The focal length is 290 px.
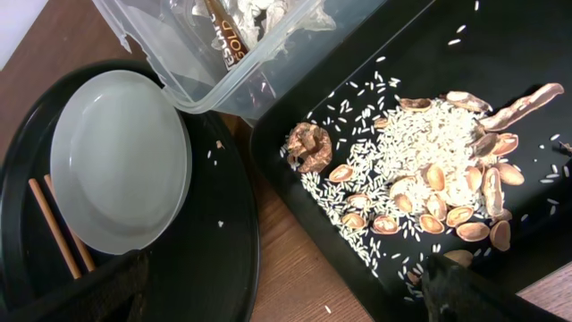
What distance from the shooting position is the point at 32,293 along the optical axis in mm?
361

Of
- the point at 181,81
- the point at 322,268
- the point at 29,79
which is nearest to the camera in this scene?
the point at 181,81

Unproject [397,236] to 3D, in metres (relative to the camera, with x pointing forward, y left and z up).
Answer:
(0.227, -0.090, -0.060)

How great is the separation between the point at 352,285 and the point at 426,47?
0.189 meters

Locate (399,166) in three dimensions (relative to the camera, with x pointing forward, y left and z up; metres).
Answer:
(0.227, -0.091, -0.005)

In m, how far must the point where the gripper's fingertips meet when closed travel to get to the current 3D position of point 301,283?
0.175

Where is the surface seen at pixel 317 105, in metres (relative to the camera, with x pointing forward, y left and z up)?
(0.249, -0.029, 0.047)

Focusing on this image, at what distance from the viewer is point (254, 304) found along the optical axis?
0.249m

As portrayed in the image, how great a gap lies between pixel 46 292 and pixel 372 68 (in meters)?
0.452

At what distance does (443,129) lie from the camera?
21.6 cm

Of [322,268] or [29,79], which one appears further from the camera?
[29,79]

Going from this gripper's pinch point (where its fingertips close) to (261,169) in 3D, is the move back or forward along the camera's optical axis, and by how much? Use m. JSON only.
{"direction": "forward", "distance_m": 0.135}

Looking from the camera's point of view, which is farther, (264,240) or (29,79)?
(29,79)

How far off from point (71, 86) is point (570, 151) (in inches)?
18.45

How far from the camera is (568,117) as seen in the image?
19.5cm

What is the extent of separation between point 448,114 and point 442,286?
16.9cm

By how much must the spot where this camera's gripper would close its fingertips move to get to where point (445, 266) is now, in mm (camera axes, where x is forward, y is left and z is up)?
(-13, -47, 4)

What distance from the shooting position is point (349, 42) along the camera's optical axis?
0.207 metres

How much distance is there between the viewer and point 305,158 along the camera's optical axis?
0.774 ft

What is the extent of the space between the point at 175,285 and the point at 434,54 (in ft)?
1.040

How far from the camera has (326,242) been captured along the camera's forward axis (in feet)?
0.740

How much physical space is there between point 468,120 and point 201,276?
0.885 ft

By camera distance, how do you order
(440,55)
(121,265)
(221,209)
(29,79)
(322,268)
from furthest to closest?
(29,79) → (221,209) → (322,268) → (440,55) → (121,265)

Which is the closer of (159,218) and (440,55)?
(440,55)

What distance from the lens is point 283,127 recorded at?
24.6cm

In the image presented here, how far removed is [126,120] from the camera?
31.8cm

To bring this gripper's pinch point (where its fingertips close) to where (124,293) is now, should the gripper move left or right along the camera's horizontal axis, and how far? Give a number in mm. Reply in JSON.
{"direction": "left", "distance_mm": 45}
